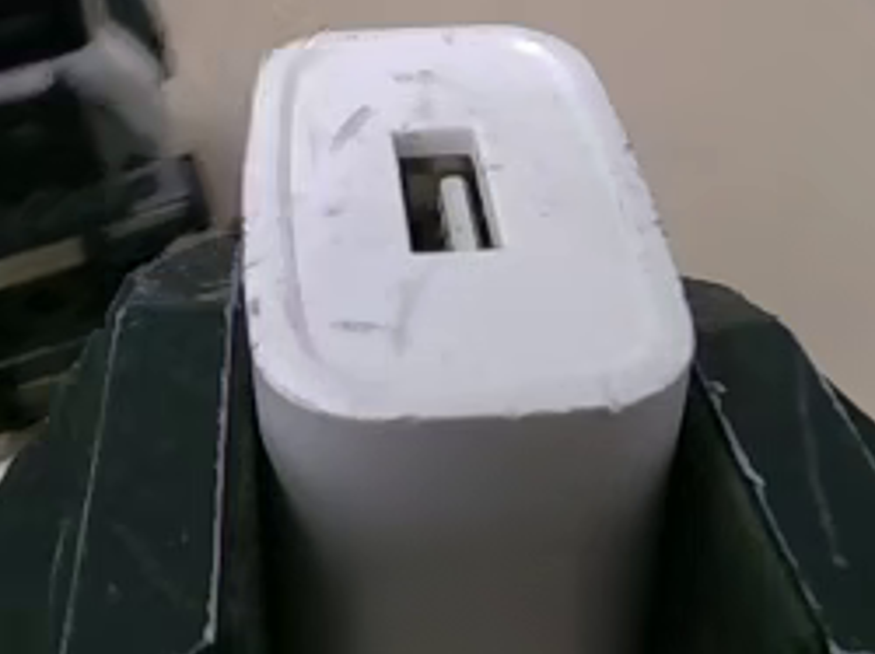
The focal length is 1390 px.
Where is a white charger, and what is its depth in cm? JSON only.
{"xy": [463, 309], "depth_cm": 7.1}
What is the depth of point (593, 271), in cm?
7.4
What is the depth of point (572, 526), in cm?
7.1
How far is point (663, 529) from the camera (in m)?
0.075
